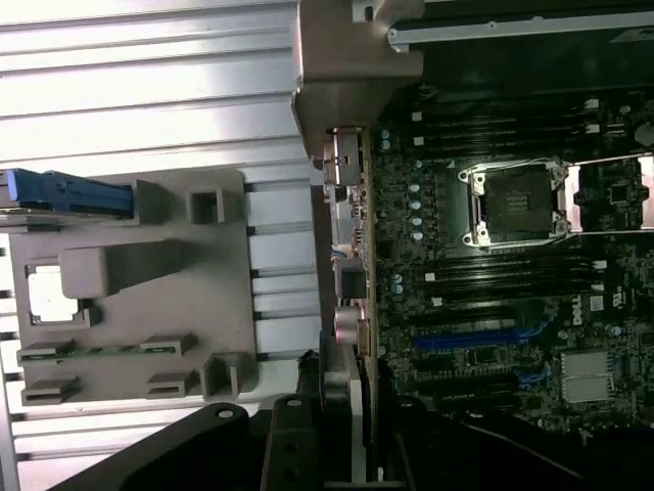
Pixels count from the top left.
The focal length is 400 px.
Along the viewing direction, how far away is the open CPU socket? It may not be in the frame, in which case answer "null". Around 35.0 cm.
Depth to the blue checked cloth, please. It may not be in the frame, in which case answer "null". null
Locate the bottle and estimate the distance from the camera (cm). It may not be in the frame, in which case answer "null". null
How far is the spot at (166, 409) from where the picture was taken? Its depth is about 38.3 cm.
